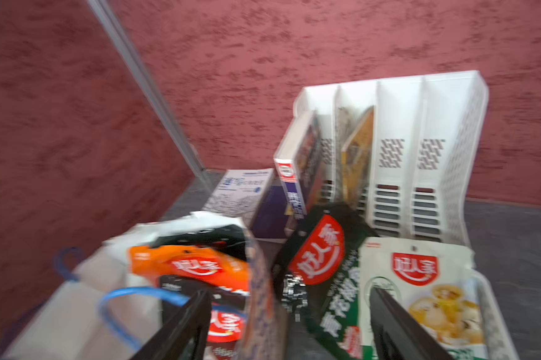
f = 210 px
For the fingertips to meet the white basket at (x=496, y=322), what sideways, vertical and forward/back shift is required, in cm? Right: 28.4 cm, down: 20.0 cm and forward: 11.5 cm
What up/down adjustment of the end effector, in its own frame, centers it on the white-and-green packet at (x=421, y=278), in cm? Down: 17.1 cm
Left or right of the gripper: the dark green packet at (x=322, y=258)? Right
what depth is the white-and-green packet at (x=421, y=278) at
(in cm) 31.2 cm
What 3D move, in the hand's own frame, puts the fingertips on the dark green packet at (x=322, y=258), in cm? Right: 5.0 cm, down: 14.4 cm and forward: 16.8 cm
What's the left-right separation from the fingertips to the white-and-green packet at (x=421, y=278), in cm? Right: 19.9 cm
